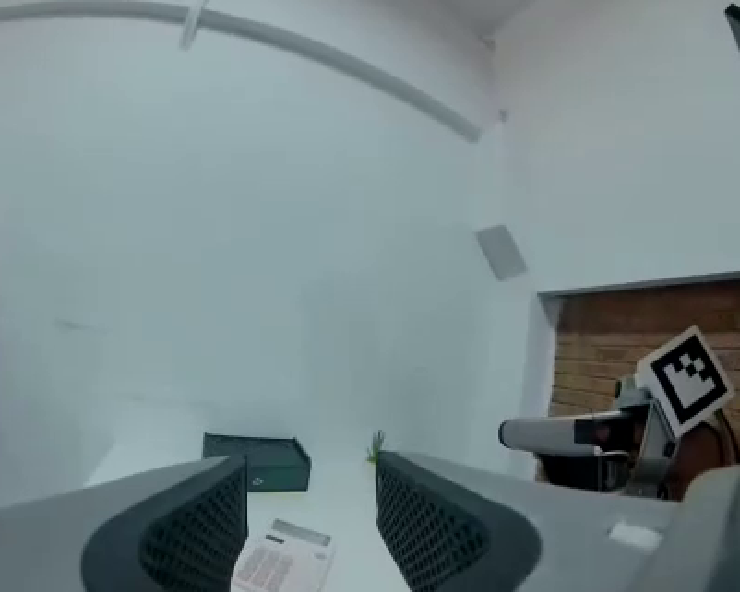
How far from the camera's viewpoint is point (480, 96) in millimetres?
1408

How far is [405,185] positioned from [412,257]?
289mm

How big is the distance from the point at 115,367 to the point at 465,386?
3.963ft

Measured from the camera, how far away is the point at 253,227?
2.458 feet

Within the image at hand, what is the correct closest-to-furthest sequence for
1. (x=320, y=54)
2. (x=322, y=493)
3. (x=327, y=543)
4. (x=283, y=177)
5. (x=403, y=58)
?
(x=327, y=543), (x=322, y=493), (x=283, y=177), (x=320, y=54), (x=403, y=58)

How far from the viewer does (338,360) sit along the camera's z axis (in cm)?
83.4

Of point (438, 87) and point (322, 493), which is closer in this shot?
point (322, 493)

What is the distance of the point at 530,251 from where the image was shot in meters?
1.23

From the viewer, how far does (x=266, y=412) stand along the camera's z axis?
70.4 centimetres

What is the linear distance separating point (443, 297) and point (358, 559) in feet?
2.92

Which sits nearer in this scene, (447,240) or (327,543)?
(327,543)

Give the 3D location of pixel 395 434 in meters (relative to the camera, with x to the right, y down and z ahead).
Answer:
(0.100, 0.478, 0.911)

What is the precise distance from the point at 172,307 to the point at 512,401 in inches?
50.27

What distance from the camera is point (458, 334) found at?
1.11 m

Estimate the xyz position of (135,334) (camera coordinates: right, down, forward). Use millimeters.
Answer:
(-594, 95, 555)

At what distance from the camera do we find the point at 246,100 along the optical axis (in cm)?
78.1

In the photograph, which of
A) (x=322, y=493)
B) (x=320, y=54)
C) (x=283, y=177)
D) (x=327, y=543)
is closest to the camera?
(x=327, y=543)

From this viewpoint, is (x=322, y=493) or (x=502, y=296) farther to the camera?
(x=502, y=296)

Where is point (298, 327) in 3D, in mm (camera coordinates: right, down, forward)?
(-207, 91, 780)

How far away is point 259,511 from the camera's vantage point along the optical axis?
449mm

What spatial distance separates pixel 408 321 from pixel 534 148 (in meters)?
1.17

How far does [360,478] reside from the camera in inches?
28.03

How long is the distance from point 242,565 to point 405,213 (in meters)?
1.10
